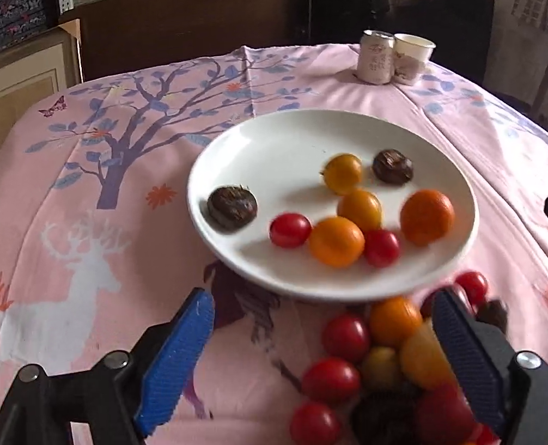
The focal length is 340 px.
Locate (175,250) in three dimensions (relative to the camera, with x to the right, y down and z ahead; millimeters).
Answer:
(-83, 24, 272)

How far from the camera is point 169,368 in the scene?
84mm

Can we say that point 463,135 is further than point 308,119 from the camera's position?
Yes

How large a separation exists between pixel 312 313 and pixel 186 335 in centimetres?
14.4

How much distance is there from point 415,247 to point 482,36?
5.205 feet

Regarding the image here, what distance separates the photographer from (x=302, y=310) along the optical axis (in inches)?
9.07

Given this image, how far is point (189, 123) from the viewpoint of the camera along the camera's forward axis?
43.1 centimetres

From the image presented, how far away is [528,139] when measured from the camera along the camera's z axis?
1.290 ft

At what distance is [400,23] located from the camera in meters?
1.124

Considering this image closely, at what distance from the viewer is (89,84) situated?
561 mm

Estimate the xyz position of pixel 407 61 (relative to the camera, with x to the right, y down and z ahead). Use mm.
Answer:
(227, -282, 504)

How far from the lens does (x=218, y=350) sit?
21.1 cm

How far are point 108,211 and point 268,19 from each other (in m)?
1.089

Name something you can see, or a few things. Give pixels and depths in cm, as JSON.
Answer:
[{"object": "pink deer-and-tree tablecloth", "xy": [55, 256], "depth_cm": 26.2}, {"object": "drink can", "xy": [376, 56], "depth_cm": 49.8}, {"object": "paper cup", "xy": [413, 58], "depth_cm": 49.6}, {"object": "white plate", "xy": [273, 142], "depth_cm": 35.8}, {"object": "yellow-orange fruit", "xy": [342, 173], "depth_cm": 30.0}, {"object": "dark brown fruit", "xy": [232, 202], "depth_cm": 26.4}]

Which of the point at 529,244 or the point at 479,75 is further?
the point at 479,75

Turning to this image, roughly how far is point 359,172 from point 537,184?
0.250 meters

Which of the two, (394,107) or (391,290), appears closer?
(391,290)

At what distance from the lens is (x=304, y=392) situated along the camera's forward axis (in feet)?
0.578
